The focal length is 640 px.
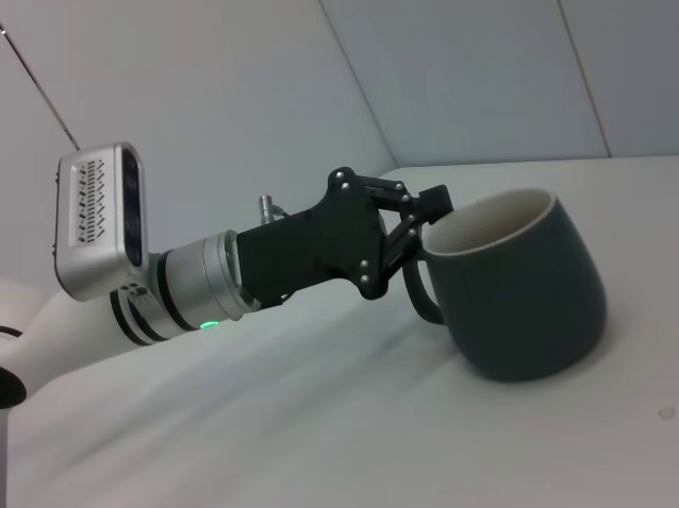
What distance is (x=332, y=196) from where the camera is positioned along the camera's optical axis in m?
0.408

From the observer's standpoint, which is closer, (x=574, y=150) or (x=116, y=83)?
(x=574, y=150)

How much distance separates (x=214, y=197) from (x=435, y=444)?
0.590 meters

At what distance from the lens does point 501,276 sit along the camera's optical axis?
0.350 metres

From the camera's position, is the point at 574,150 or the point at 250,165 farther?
the point at 250,165

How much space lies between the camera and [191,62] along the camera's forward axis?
840 mm

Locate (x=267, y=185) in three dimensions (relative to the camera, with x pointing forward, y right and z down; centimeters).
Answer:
(90.7, -10.1, -9.7)

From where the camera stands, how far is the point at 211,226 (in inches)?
34.53

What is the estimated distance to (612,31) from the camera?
1.759 ft

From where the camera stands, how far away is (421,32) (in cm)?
74.3

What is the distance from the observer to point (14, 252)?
2.578 feet

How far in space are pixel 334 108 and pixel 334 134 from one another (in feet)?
0.119

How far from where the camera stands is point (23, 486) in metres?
0.557

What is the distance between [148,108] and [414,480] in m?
0.636

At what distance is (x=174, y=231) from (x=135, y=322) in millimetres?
446

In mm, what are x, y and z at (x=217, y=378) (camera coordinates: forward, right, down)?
(575, -108, 111)

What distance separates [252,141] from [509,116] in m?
0.357

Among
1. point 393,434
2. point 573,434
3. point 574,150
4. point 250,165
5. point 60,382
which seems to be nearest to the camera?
point 573,434

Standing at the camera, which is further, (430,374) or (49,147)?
(49,147)

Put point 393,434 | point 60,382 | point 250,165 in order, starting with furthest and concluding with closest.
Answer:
point 250,165, point 60,382, point 393,434

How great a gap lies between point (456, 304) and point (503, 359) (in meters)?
0.042

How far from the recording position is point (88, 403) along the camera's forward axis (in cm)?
66.8

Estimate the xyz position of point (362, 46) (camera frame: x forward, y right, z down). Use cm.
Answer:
(86.4, 3.1, -27.8)
